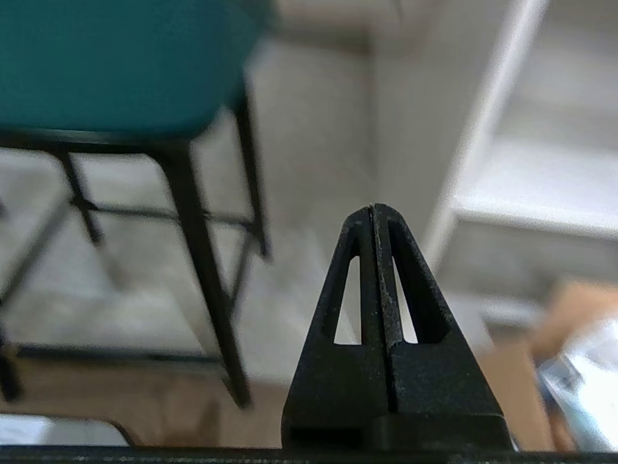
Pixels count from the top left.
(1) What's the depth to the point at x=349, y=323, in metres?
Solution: 0.887 m
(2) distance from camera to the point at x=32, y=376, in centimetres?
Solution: 78.9 cm
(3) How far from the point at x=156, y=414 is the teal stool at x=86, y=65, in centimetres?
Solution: 62.5 cm
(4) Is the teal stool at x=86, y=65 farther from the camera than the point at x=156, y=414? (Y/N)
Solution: N
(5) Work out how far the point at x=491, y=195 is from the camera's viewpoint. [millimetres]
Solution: 496 mm
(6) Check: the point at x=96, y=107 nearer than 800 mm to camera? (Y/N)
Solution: Y
